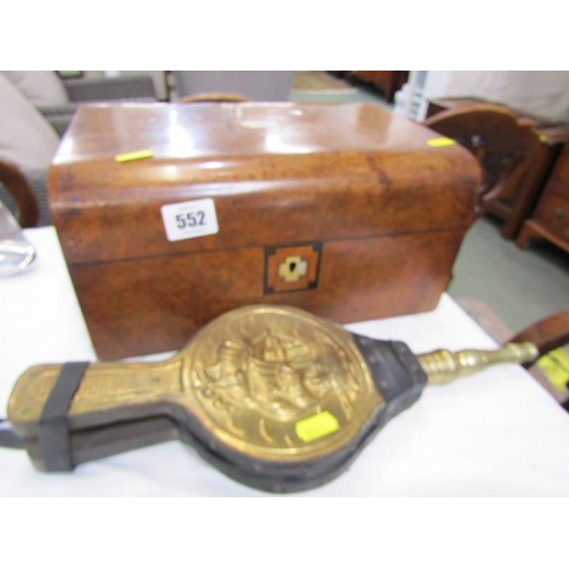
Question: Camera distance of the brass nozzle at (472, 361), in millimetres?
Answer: 356mm

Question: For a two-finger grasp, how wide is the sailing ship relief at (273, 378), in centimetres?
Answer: 10.4cm

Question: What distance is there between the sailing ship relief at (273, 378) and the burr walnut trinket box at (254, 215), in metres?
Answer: 0.107m

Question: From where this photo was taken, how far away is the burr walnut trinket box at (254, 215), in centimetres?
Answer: 34.6cm

